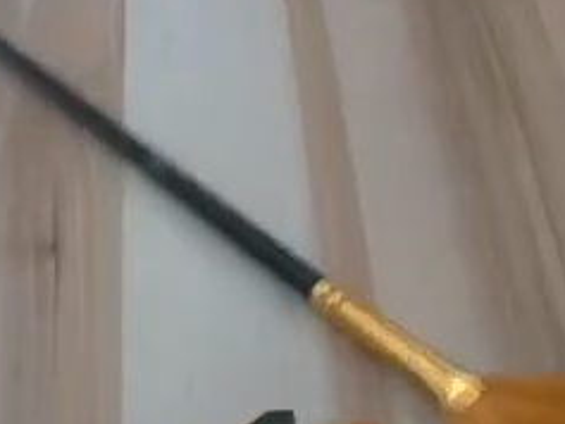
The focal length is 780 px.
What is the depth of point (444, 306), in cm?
12.7
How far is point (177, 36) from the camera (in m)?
0.17
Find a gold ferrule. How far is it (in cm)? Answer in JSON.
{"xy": [354, 318], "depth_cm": 12.5}
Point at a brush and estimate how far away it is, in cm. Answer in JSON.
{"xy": [518, 415], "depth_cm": 11.6}
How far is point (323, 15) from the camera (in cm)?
16.5
